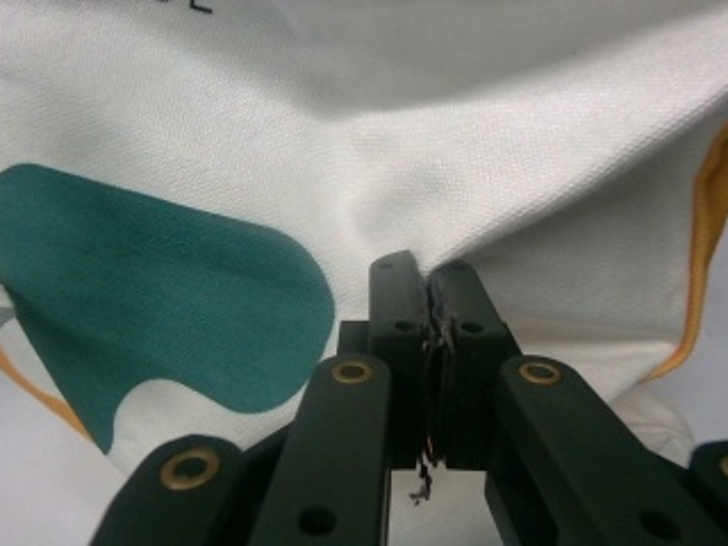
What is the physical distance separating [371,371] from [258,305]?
103mm

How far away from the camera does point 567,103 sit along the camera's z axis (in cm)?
10.5

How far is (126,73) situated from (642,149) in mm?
156

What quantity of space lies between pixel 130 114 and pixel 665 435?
0.781 ft

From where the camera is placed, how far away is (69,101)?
0.554 feet

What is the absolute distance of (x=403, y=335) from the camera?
8.0 centimetres

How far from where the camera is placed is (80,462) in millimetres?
259

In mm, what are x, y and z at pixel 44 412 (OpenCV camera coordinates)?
(-186, 81, 287)

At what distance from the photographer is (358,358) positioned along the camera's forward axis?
3.00 inches

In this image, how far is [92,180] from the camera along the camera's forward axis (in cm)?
17.5

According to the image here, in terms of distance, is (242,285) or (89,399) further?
(89,399)

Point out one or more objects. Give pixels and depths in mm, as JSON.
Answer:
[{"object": "bag", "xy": [342, 146], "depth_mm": 155}]

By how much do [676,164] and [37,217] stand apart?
206 mm

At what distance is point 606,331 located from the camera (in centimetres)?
14.9

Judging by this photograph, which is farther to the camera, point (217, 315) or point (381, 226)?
point (217, 315)

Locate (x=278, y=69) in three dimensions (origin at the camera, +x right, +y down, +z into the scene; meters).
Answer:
(-0.027, -0.064, 0.154)

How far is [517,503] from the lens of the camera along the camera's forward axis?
0.069 meters

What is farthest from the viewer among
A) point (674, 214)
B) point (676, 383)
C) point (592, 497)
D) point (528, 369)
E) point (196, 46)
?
point (676, 383)
